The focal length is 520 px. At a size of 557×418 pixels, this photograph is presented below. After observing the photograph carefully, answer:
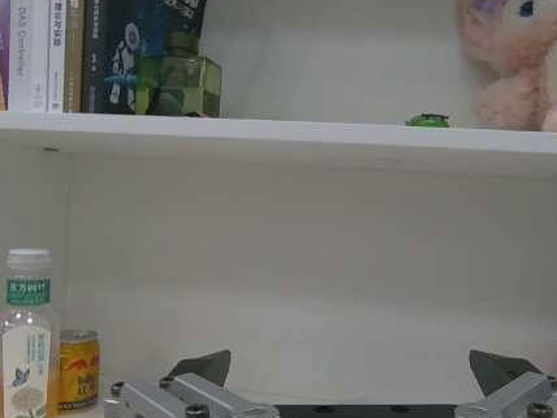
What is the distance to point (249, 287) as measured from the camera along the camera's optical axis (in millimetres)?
731

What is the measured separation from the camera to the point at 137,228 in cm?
76.9

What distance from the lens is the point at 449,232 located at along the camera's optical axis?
0.672 m

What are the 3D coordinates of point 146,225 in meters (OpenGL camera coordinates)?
(-0.191, -0.026, -0.766)

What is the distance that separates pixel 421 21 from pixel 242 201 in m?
0.343

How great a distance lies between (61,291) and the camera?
0.784 m

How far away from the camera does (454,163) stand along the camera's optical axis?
54.7 centimetres

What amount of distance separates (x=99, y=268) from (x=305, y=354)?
33.1 cm

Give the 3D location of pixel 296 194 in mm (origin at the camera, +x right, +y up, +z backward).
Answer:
(25, 19, -717)

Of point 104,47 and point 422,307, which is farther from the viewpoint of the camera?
point 422,307

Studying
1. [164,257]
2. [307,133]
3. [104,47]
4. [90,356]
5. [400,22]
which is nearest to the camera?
[307,133]

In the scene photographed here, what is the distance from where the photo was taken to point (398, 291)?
685 millimetres

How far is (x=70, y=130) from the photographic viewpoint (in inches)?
20.66

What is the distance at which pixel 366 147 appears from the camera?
48.5 centimetres

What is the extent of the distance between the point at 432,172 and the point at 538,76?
166 mm

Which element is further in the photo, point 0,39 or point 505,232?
point 505,232

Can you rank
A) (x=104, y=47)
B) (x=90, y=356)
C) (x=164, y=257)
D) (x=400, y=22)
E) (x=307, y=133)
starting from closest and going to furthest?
(x=307, y=133) → (x=104, y=47) → (x=90, y=356) → (x=400, y=22) → (x=164, y=257)

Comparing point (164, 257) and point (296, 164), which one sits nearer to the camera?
point (296, 164)

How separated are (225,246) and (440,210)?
30.4 centimetres

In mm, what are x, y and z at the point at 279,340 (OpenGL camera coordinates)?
(1, -187, -720)

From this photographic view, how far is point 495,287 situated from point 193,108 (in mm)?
448

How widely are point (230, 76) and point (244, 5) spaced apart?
9.8 cm

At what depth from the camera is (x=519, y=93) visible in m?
0.573
